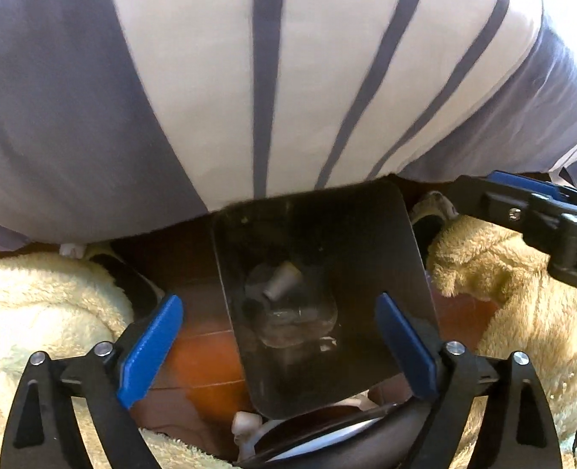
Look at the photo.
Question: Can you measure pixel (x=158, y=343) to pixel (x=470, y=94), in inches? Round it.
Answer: About 8in.

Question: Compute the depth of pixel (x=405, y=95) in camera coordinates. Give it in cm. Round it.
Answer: 12cm, roughly.

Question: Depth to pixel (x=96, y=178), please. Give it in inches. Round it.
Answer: Pixel (x=96, y=178) sits about 5in away.

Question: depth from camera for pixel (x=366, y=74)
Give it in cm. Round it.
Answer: Around 10cm.

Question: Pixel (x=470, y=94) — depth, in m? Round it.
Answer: Depth: 0.12m.

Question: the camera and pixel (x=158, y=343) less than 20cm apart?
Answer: yes

